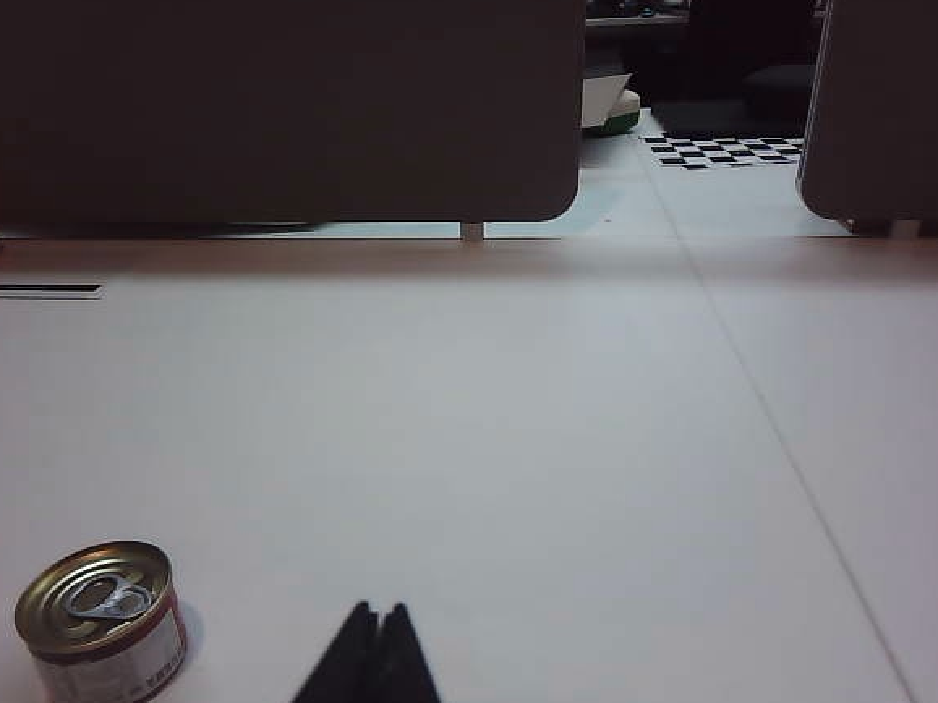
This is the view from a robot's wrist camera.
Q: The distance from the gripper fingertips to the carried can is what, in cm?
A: About 21.5 cm
